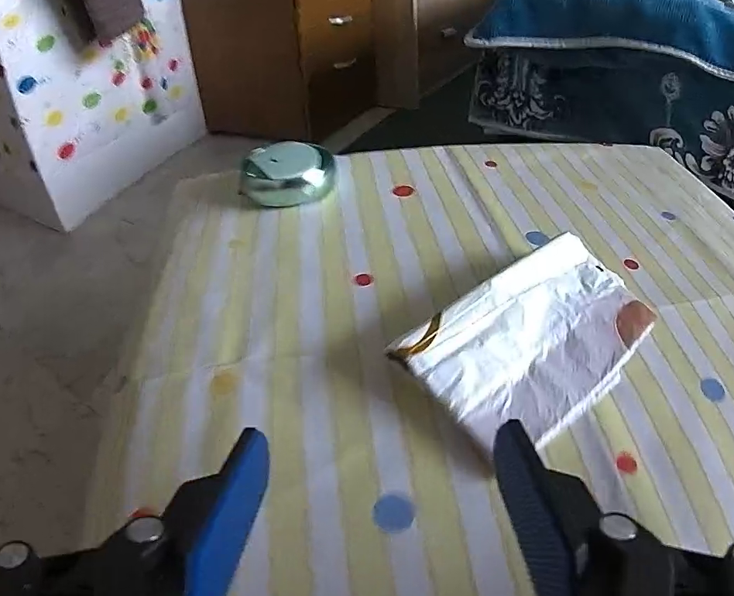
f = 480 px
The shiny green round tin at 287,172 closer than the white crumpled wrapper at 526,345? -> No
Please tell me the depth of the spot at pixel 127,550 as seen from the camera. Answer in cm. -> 6.4 cm
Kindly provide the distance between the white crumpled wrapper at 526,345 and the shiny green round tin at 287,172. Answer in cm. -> 18.8 cm
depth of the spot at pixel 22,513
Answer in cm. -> 55.6 cm
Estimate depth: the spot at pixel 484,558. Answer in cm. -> 13.9 cm
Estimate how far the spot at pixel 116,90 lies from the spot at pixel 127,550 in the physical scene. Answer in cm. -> 137.5 cm
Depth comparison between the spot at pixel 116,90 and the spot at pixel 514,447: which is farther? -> The spot at pixel 116,90
